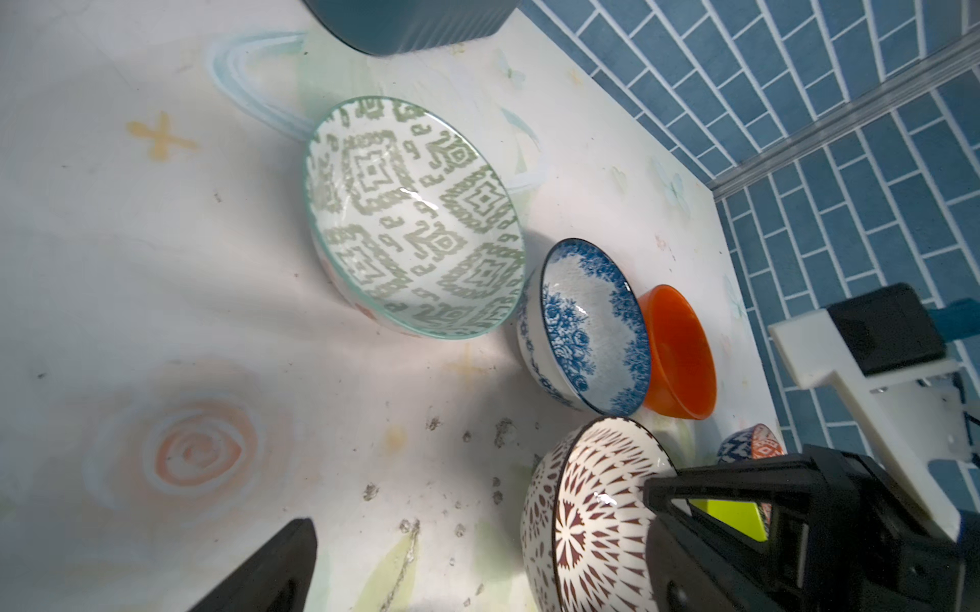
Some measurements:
Question: What's the along-axis gap between the gripper tips and the patterned bowl at (x=583, y=342)? Answer in cm. Just the number.
Answer: 16.8

Question: If the gripper moves 10 cm in the direction it points, is it still short of the plain orange bowl at (x=685, y=364), or not? True or false?
Answer: True.

Question: How far does the hand have to reach forward to get level with the white lattice bowl at (x=587, y=517)? Answer in cm. Just the number.
Answer: 7.9

